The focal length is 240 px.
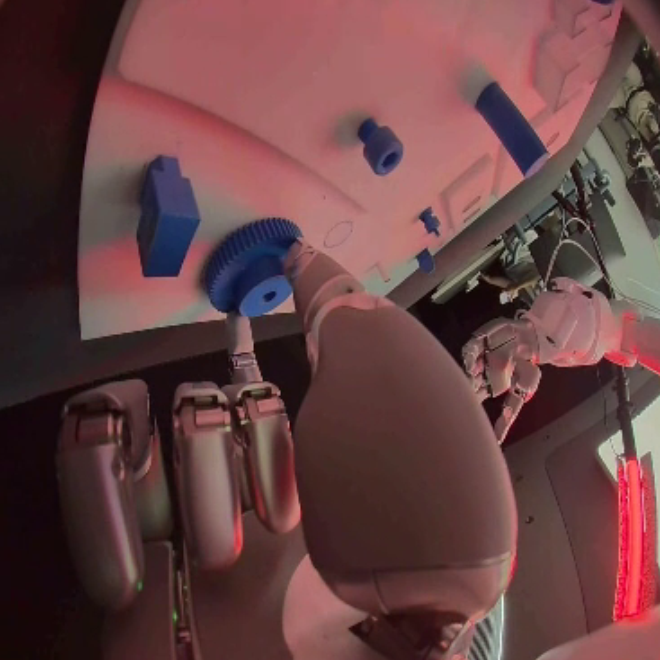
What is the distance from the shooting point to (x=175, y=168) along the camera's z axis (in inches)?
2.41

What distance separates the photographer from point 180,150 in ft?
0.202

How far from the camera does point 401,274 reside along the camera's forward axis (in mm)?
348

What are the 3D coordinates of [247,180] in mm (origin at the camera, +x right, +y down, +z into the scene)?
(-33, -50, 89)

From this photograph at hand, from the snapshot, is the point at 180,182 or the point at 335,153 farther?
the point at 335,153

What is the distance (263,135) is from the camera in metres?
0.068

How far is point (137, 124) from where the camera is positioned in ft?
0.151

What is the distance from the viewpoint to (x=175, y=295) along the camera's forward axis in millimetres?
118

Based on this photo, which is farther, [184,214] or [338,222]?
[338,222]

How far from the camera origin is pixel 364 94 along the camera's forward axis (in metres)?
0.068

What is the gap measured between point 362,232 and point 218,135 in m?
0.132

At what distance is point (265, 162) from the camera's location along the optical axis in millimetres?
87

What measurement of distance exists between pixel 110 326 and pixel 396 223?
216 millimetres

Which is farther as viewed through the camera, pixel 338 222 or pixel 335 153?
pixel 338 222

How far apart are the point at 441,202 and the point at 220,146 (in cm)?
20.6

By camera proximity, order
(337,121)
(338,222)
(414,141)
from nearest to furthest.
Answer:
(337,121), (414,141), (338,222)

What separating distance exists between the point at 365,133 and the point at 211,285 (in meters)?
0.091

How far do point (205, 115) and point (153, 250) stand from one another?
37mm

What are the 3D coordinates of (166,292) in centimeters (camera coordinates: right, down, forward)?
(-8.7, -1.8, 11.1)

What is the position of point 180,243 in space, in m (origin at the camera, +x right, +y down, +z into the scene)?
(-0.044, -0.022, 0.062)

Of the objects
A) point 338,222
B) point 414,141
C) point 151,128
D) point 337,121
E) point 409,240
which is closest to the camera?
point 151,128

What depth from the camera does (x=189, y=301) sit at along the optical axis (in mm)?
130

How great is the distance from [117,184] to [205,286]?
78 mm
